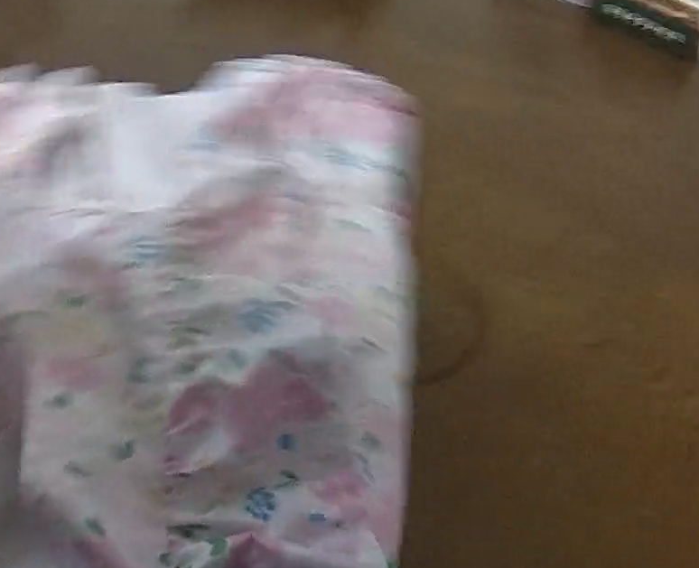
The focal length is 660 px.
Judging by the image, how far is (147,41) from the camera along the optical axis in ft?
1.410

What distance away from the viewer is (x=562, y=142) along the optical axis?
14.76 inches

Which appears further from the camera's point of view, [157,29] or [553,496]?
[157,29]

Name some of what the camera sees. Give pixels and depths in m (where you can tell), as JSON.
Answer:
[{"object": "brown wooden table", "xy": [614, 336], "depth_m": 0.257}, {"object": "pink floral cotton garment", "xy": [90, 336]}]

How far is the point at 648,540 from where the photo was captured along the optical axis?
189 millimetres

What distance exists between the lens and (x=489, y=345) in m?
0.243

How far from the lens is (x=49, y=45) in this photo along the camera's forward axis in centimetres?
42.6

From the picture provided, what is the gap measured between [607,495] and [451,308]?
0.091m

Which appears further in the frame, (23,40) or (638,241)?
(23,40)

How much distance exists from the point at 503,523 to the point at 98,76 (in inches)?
13.58

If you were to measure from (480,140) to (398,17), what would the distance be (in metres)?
0.197

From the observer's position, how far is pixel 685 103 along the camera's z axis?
47.3 centimetres

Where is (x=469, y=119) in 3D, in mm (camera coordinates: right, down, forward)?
(70, -96, 376)

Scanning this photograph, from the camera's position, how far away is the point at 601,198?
0.334 m

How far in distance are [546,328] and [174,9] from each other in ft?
1.260

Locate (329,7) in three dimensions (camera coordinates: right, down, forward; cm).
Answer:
(-0.9, -22.1, 50.3)

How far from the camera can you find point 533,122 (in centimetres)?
38.7
